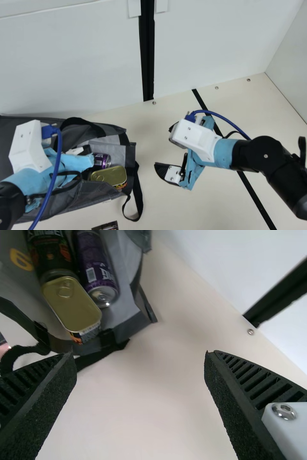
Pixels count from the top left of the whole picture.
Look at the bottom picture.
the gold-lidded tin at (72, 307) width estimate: 0.057 metres
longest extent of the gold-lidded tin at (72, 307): 0.103 metres
